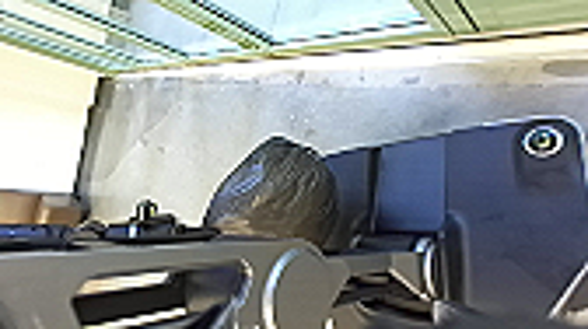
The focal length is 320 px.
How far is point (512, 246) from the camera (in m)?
0.550
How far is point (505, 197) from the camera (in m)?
0.575
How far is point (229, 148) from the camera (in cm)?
174.8
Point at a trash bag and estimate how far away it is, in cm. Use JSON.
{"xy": [274, 197], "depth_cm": 54.2}
